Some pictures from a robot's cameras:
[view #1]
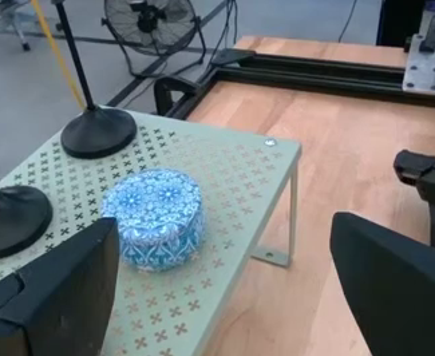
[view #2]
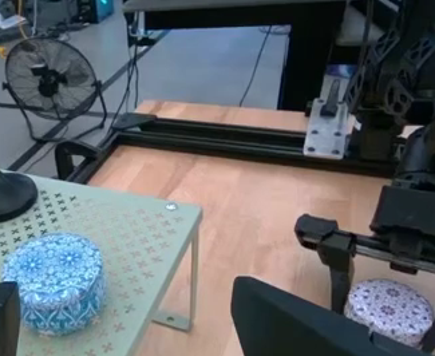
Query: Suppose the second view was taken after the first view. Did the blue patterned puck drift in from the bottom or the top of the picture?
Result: the top
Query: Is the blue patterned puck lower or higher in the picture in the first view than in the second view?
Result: higher
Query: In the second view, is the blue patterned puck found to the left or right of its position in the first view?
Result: left
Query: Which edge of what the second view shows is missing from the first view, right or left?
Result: right
